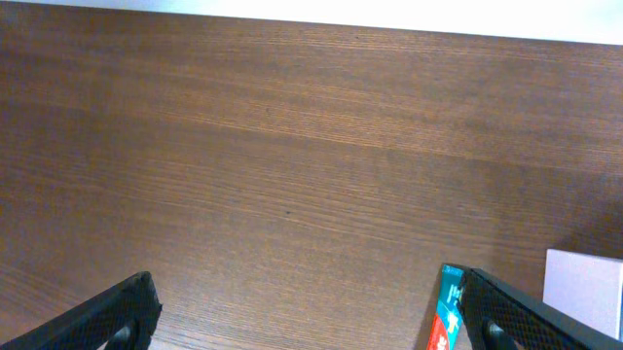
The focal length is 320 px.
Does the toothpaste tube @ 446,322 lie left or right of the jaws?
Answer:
right
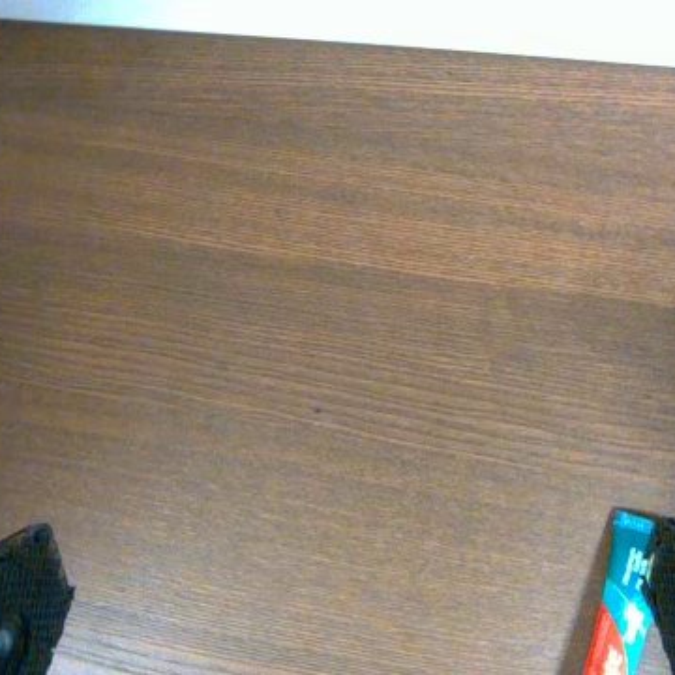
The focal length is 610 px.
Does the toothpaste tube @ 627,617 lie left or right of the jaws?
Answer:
right
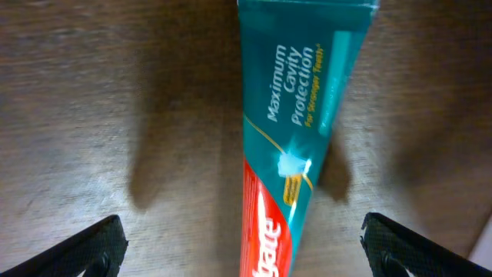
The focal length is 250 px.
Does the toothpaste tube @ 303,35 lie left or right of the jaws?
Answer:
right
